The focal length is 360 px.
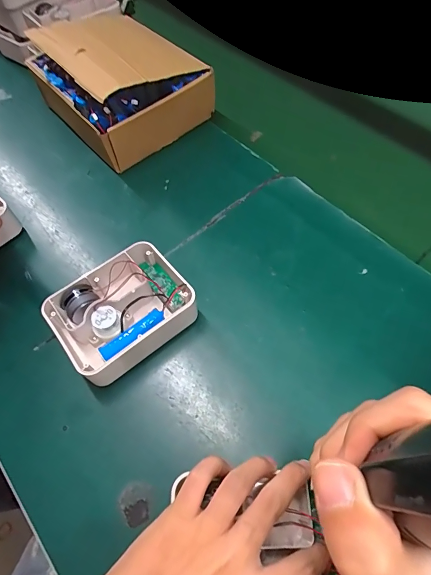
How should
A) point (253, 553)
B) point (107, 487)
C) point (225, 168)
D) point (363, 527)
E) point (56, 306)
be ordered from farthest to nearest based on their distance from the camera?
point (225, 168) → point (56, 306) → point (107, 487) → point (253, 553) → point (363, 527)

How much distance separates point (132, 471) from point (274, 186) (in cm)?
35.9

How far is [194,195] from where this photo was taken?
48.9 cm

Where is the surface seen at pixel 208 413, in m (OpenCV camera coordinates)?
(-0.006, 0.118, 0.339)

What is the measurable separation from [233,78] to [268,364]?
17.96 inches

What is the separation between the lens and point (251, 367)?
1.177 ft

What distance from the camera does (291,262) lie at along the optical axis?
41.4 centimetres

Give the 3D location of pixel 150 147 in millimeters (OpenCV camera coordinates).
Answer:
(-89, -193, 497)

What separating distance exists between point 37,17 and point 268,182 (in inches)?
17.23

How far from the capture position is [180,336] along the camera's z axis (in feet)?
1.232

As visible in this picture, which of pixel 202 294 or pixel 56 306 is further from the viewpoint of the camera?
pixel 202 294

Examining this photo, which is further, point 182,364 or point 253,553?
point 182,364

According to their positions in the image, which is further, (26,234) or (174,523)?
(26,234)

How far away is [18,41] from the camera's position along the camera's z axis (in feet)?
1.979

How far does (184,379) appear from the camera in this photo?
354 millimetres

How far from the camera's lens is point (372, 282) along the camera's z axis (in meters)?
0.400

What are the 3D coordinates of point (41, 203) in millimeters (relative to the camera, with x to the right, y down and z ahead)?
(-227, -109, 473)

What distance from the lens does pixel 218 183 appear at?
494 mm

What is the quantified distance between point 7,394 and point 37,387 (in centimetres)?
2.9

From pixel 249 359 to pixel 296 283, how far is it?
0.335ft

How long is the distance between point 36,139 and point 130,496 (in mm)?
558

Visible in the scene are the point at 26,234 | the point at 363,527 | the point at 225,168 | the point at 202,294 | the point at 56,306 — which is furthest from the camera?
the point at 225,168

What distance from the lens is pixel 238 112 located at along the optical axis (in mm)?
538
